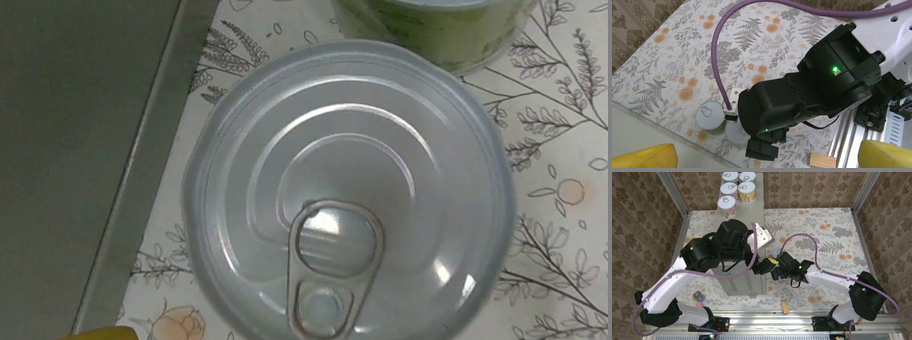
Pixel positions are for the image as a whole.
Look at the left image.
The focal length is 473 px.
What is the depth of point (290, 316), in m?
0.104
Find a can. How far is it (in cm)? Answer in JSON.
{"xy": [350, 201], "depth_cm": 10.5}
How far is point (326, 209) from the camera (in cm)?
10.6
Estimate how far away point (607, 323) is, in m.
0.157
